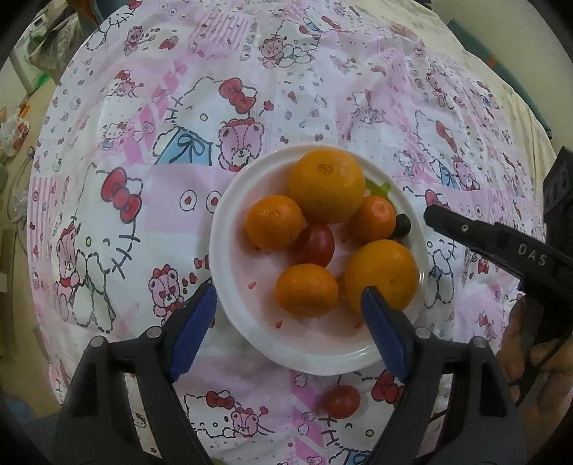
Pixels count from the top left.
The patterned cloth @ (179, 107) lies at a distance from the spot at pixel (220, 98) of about 0.045 m.
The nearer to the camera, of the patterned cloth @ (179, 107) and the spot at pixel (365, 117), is the patterned cloth @ (179, 107).
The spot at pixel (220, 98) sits 0.198 m from the camera.
